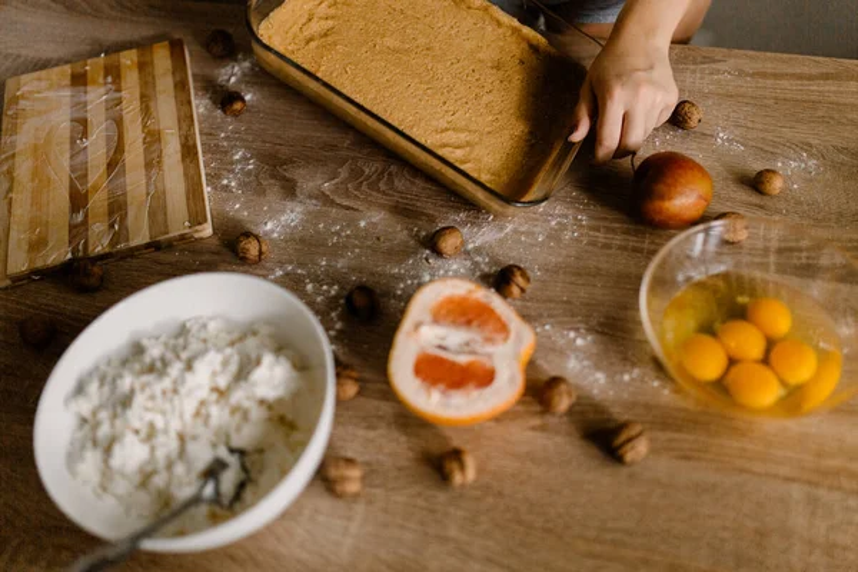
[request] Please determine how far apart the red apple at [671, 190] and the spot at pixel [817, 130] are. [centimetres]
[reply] About 18.9 centimetres
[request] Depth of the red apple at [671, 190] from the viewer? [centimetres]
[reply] About 87.3 centimetres
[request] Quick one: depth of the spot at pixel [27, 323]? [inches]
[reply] About 33.4 inches
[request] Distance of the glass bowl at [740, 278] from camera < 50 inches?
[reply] Yes
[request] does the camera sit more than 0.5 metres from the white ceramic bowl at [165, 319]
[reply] Yes
